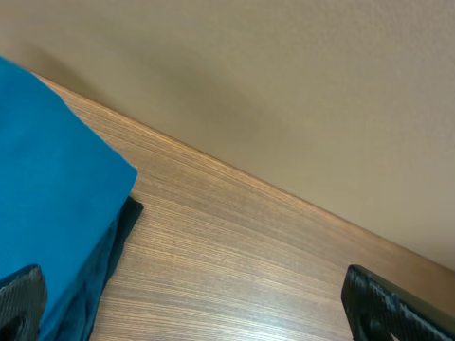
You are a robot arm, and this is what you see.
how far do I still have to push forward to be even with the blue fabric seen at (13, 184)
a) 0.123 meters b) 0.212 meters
a

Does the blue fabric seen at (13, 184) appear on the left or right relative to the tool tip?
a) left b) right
a

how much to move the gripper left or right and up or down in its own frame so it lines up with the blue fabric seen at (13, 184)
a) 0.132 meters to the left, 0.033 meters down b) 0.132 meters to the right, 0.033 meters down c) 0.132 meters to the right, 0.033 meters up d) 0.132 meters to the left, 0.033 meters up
a

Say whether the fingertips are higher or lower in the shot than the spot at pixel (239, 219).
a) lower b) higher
a

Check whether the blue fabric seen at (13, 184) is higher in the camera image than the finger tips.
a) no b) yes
b

